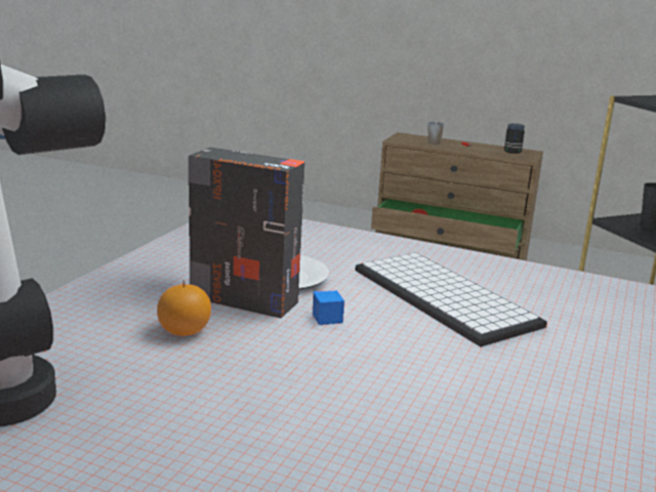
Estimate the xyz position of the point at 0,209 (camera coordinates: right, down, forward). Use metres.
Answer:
(-0.346, -0.038, 0.817)

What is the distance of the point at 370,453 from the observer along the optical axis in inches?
32.10

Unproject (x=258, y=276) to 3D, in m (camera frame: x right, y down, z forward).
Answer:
(-0.098, 0.043, 1.096)

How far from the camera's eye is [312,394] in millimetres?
920

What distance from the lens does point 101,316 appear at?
3.552 feet

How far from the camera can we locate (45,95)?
844 millimetres

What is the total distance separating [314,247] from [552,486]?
27.39 inches

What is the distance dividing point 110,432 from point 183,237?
61.0cm

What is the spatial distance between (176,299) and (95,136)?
0.780 feet

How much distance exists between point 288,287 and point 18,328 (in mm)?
401

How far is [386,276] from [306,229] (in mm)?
289

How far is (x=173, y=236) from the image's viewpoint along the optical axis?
1.40 meters

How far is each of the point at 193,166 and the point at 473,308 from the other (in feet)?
1.48

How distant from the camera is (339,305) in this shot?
1.09m

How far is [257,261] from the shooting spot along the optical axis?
3.573 ft

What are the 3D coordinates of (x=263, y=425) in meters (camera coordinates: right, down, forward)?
(-0.071, 0.198, 0.852)

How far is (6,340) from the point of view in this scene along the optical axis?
2.637 ft

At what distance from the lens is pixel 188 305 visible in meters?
1.01
